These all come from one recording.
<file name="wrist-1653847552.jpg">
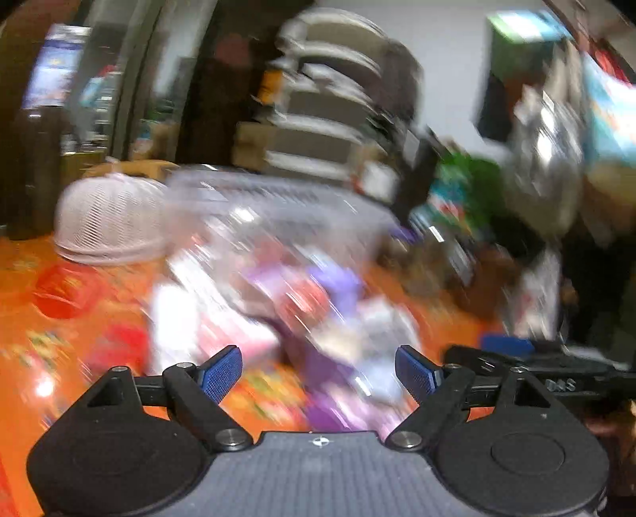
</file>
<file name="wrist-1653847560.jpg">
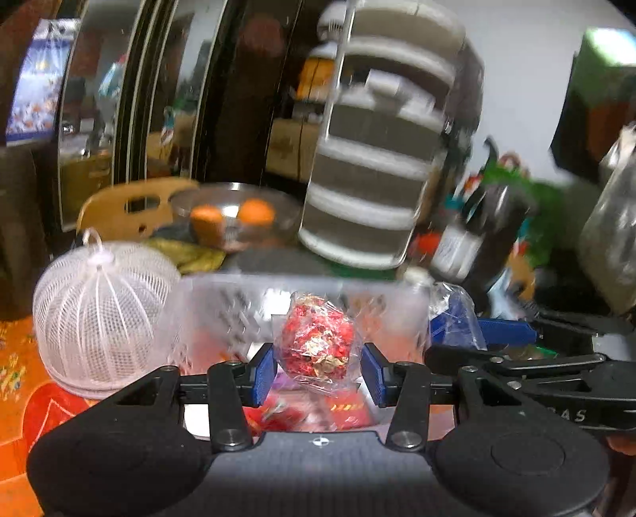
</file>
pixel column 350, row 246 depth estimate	57 cm
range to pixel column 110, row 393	25 cm
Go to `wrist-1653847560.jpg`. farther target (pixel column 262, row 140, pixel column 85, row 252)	Pixel column 262, row 140
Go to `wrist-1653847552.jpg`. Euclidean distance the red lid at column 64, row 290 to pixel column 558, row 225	97 cm
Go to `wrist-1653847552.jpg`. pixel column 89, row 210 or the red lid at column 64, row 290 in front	The red lid at column 64, row 290
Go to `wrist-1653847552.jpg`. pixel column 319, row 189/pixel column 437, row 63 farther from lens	Pixel column 437, row 63
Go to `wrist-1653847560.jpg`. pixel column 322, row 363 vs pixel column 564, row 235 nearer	Pixel column 322, row 363
